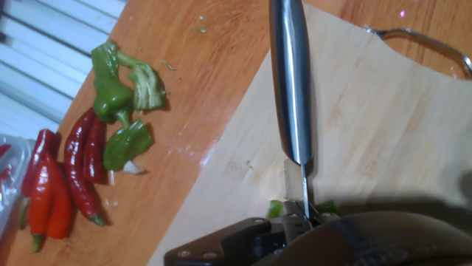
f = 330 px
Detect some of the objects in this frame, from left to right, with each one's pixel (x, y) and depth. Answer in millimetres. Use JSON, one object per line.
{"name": "red chili pepper", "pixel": [6, 173], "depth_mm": 314}
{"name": "clear plastic bag", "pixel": [14, 162], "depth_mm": 314}
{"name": "red chili pepper", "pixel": [41, 200], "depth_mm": 296}
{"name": "red chili pepper", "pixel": [45, 142], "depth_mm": 309}
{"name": "red chili pepper", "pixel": [60, 219], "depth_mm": 298}
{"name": "red chili pepper", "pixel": [84, 195], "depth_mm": 300}
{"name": "red chili pepper", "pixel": [94, 171], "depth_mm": 303}
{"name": "green pepper piece", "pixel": [113, 102], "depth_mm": 299}
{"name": "green pepper piece", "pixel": [125, 144], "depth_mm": 301}
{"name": "green pepper piece", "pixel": [150, 94], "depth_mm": 301}
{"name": "green pepper piece", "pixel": [276, 209], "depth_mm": 270}
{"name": "green pepper piece", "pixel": [329, 206], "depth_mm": 271}
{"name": "wooden cutting board", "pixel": [389, 123], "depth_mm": 276}

